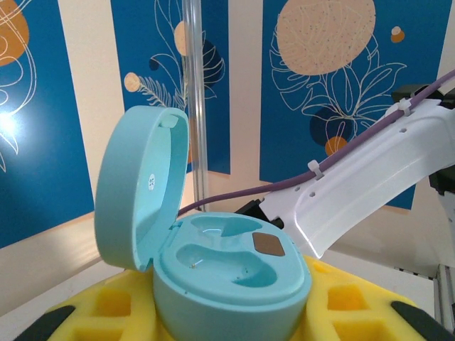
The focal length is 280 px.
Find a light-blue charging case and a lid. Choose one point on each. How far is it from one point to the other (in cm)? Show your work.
Light-blue charging case: at (220, 289), depth: about 5.7 cm
Lid: at (129, 214), depth: about 5.8 cm
Difference in the image plane: about 2.4 cm
Depth difference = 5.8 - 5.7 = 0.1 cm
Total distance = sqrt(difference in the image plane^2 + depth difference^2) = sqrt(2.4^2 + 0.1^2) = 2.4 cm
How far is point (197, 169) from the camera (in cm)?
100.4
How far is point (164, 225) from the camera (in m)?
0.091
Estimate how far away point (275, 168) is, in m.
0.857
